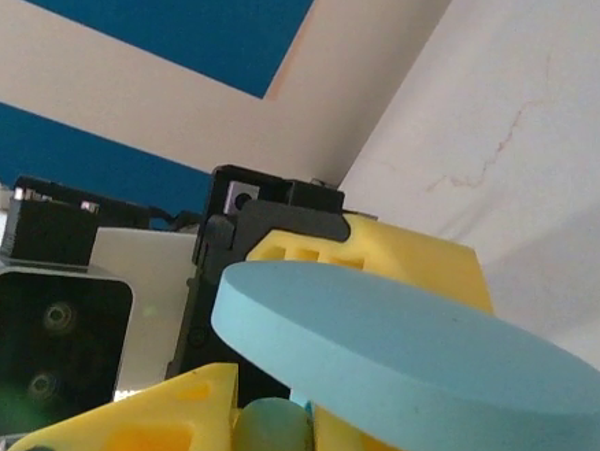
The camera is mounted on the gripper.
what depth is the surface at (x=481, y=124) at
52 cm
I'd like the distance from the camera to the surface at (x=484, y=222).
49 cm
distance camera the surface at (x=341, y=433)
7 cm
Give me the direct distance from the surface at (x=484, y=222) to the surface at (x=271, y=196).
36 cm
What's the spatial distance between the surface at (x=341, y=433) and the surface at (x=304, y=444)?
2 cm
Quick check: how far is the surface at (x=415, y=420) from the surface at (x=503, y=47)?
54 cm
